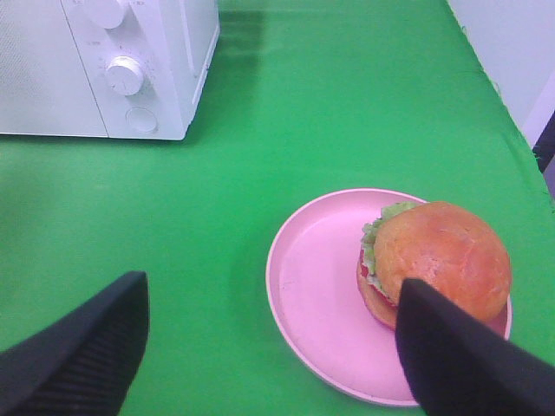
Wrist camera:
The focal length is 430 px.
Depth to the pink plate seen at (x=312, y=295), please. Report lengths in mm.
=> About 388 mm.
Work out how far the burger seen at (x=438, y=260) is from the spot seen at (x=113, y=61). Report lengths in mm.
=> Around 366 mm.
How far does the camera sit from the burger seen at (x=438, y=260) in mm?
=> Maybe 312 mm.
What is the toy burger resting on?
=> A pink plate.
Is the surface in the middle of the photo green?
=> Yes, it's green.
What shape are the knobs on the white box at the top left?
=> The knobs are round.
